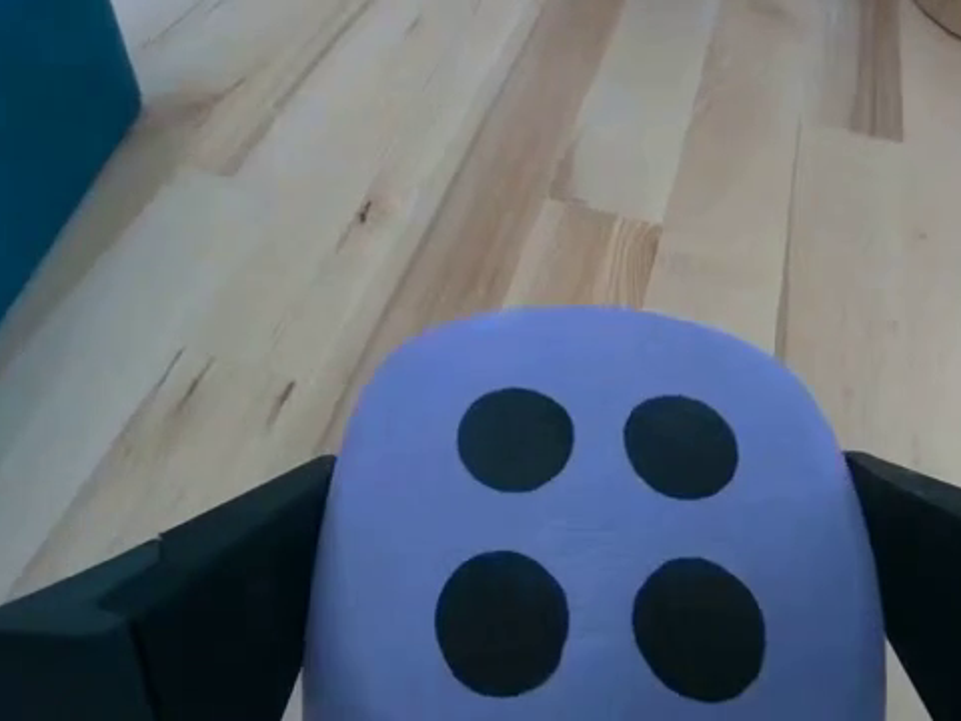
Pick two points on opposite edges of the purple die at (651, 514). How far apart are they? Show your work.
True size ≈ 7.5 cm
Opposite edges: (327, 514), (859, 514)
Size in pixels = 859 - 327 = 532 px
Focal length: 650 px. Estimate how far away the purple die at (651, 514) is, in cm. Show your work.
Distance = focal length × true size / size in pixels = 650 × 7.5 / 532 = 9.2 cm
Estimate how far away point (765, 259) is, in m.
0.23
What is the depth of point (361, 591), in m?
0.08
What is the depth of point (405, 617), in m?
0.08
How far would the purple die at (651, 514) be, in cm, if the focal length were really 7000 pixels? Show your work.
Distance = focal length × true size / size in pixels = 7000 × 7.5 / 532 = 98.7 cm
